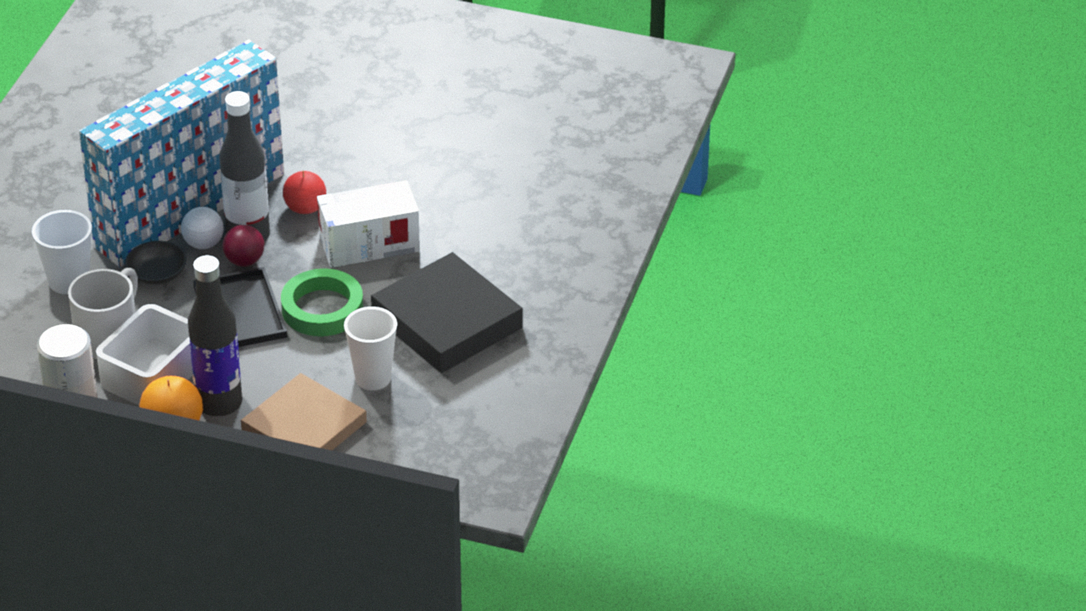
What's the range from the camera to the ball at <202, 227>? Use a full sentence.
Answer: The distance between the lens and the ball at <202, 227> is 400 cm.
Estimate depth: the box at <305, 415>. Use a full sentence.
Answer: The box at <305, 415> appears at a camera distance of 376 cm.
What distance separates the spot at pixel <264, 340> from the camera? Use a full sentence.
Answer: Judging by eye, the spot at pixel <264, 340> is 390 cm from the camera.
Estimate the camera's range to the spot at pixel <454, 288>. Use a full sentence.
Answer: Looking through the camera, the spot at pixel <454, 288> is about 392 cm away.
